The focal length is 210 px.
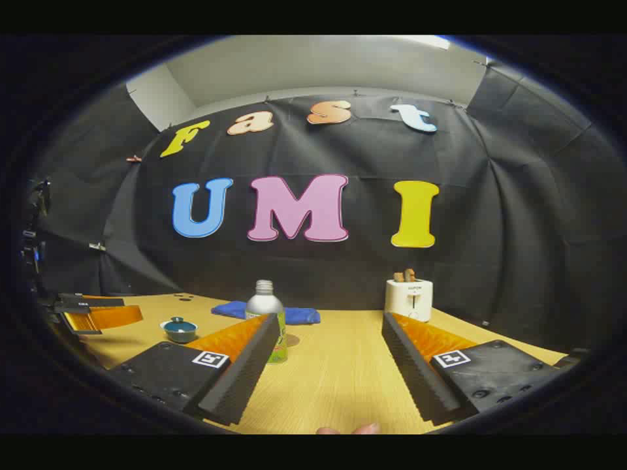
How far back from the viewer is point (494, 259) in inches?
24.77

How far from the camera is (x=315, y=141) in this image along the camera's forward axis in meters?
0.756

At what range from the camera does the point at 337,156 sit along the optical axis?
0.740 m

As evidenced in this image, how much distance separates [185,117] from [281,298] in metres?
1.991

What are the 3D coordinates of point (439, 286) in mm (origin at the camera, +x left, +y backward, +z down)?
(-477, -658, 223)

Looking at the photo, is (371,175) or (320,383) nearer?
(320,383)

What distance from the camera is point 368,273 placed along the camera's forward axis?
2.326 feet

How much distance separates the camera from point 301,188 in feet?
2.429

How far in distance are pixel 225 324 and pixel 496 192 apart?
1.188m

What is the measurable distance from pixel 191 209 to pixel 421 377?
35.07 inches

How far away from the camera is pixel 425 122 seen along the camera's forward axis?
0.722 metres

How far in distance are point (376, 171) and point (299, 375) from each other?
744 mm

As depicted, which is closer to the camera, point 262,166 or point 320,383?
point 320,383

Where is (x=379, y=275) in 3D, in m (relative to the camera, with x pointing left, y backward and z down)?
(-0.235, -0.704, 0.164)

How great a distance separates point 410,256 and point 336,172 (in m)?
0.447

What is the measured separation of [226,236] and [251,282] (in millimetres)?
221

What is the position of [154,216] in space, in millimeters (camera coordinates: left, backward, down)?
(665, -673, -92)

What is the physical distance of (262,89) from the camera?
139.5cm

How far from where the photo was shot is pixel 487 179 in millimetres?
650

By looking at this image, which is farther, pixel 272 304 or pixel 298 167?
pixel 298 167

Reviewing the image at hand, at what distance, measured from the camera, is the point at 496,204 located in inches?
25.20
